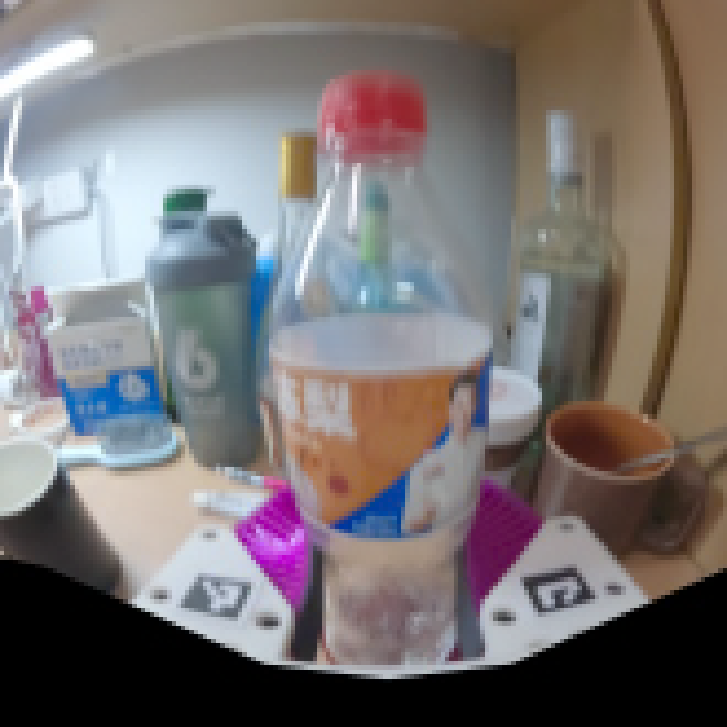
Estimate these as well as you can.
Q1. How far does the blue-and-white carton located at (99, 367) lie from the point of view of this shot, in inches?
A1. About 13.4 in from the camera.

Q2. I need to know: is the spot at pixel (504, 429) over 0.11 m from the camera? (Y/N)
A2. Y

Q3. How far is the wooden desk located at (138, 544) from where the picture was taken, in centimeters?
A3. The wooden desk located at (138, 544) sits about 23.5 cm away.

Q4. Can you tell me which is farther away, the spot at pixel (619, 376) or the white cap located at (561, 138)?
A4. The spot at pixel (619, 376) is farther.

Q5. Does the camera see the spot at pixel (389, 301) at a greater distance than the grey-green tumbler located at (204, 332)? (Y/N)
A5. N

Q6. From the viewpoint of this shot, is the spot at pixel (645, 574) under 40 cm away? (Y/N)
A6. Y

